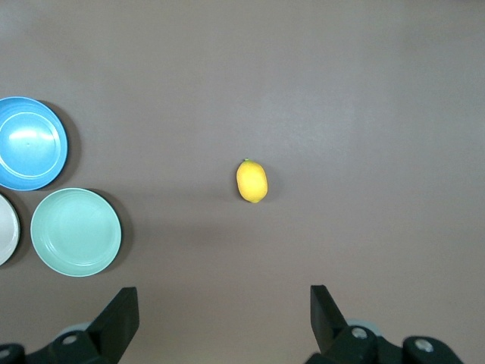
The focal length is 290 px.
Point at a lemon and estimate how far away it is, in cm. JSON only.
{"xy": [250, 174], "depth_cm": 58.0}
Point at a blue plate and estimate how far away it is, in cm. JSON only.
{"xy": [32, 133], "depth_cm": 62.5}
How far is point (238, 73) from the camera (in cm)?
61.4
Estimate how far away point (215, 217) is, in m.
0.648
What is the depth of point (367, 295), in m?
0.661
